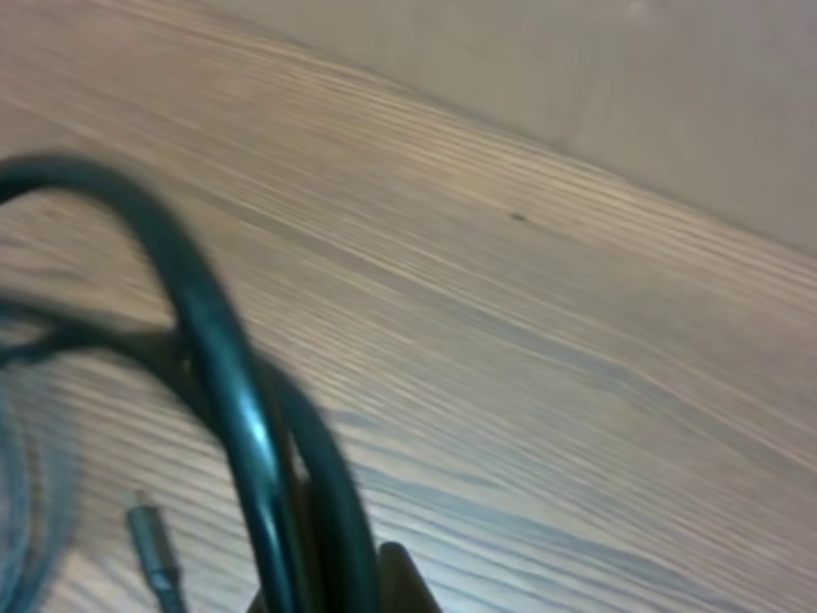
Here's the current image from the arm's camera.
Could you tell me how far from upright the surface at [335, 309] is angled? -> Approx. 90 degrees.
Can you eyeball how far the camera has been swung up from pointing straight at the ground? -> Approx. 35 degrees.
